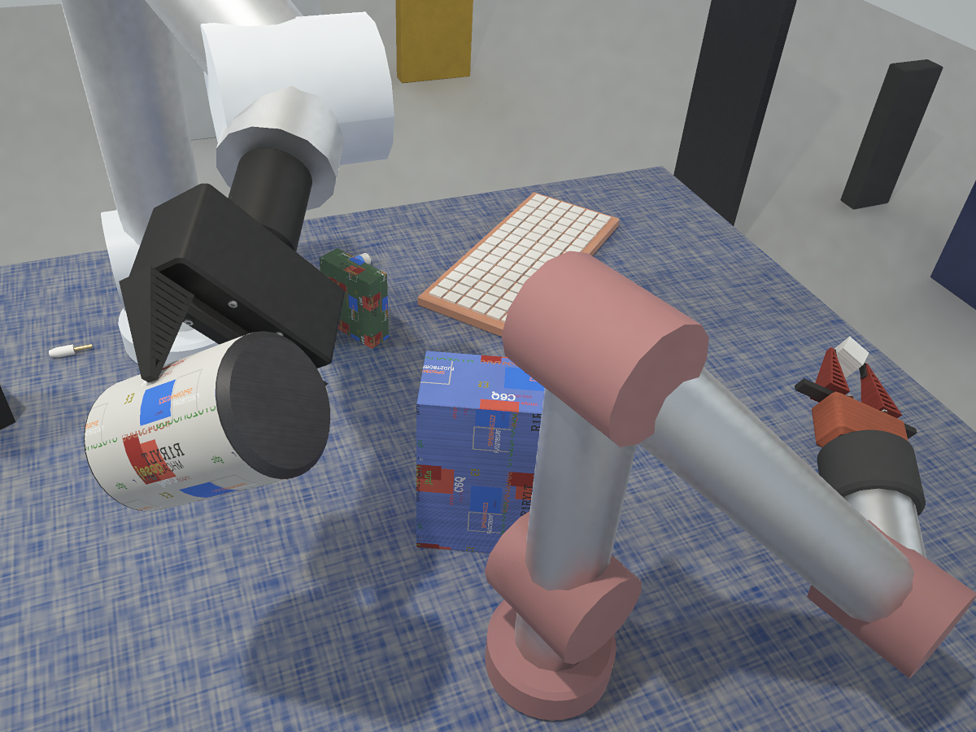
Prompt: depth from camera for the box at (359, 297)
Use millimeters. A rough figure will do.
Response: ~875 millimetres

Prompt: Guess how far the keyboard at (514, 259) is from the lens. Use millimeters. A rough figure will do.
Response: ~1029 millimetres

Prompt: How far is it from the box at (359, 297) over to the keyboard at (514, 259) in millimeters? A rough figure will do.
Response: ~234 millimetres

